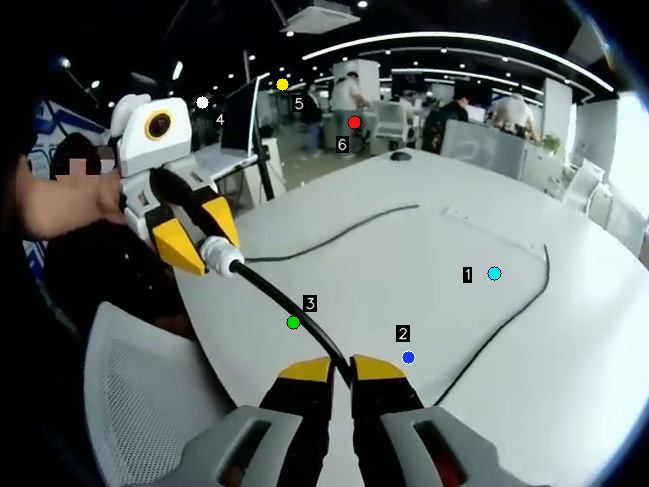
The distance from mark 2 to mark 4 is 5.80 meters.
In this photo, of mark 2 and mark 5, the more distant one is mark 5.
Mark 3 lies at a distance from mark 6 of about 3.60 meters.
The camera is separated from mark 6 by 3.16 meters.
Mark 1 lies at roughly 0.31 meters from the camera.
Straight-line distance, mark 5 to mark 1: 6.12 meters.
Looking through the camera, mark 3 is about 0.30 meters away.
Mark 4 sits 3.72 meters from the camera.
